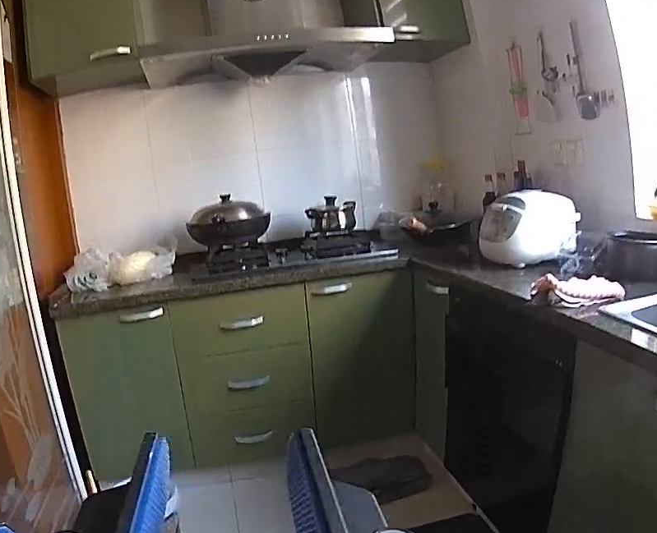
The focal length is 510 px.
depth of the surface at (220, 381) It's about 1.71 m away.
depth of the surface at (252, 342) It's about 1.72 m away.
depth of the surface at (329, 110) It's about 2.24 m away.
